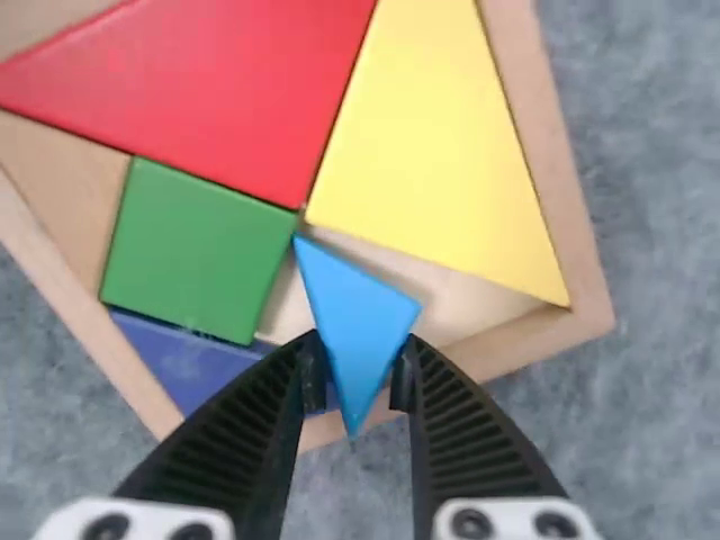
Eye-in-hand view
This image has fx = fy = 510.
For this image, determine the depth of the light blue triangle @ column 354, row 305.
11.9 centimetres

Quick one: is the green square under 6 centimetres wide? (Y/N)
Y

